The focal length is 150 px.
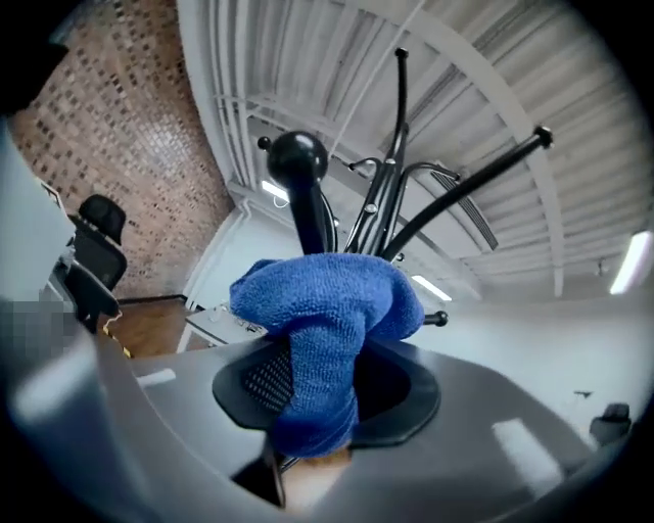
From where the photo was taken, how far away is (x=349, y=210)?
265.4cm

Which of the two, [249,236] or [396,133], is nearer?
[396,133]

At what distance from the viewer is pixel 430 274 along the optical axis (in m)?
3.248

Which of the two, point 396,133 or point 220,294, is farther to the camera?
point 220,294

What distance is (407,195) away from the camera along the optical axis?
1.432 meters

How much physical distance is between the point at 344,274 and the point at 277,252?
3324 millimetres

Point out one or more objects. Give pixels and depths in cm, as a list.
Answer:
- cloth (321, 305): 6.7 cm

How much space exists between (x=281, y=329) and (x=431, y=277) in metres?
4.017

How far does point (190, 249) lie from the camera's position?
224.5 cm

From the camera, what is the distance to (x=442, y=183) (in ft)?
3.657

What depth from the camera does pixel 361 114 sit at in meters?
1.144

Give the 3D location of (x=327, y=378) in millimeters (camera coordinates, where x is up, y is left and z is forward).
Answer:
(-64, 1, 69)

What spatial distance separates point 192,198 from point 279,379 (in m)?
2.714

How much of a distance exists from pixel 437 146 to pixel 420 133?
20.7 centimetres

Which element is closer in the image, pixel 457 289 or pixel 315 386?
pixel 315 386

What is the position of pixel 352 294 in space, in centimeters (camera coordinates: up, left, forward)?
(-1.8, -1.1, 7.1)

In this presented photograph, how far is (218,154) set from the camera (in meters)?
1.682

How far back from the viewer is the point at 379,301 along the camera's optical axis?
0.077 metres
